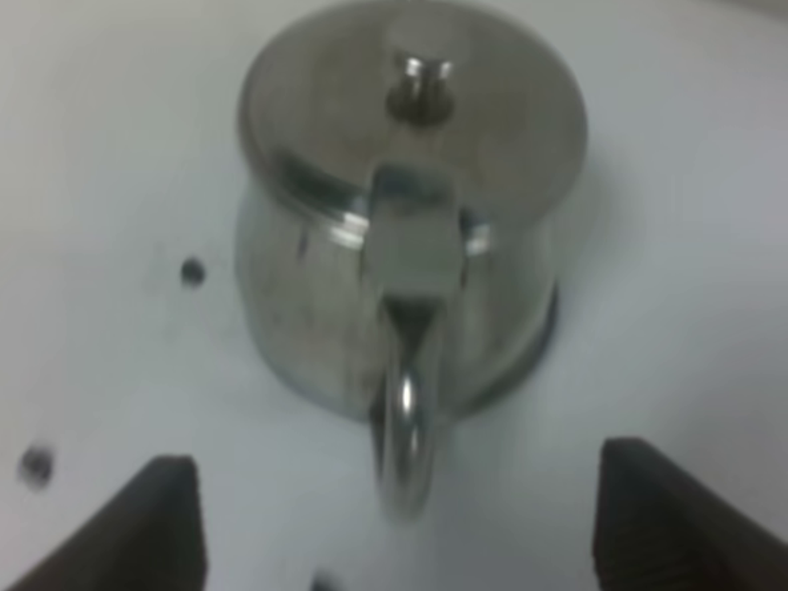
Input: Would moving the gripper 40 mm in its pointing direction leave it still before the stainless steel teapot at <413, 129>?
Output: Yep.
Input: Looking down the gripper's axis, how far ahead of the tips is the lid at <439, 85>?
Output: 0.066 m.
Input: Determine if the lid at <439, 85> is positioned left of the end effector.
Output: Nope.
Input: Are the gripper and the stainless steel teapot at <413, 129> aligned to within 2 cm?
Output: Nope.
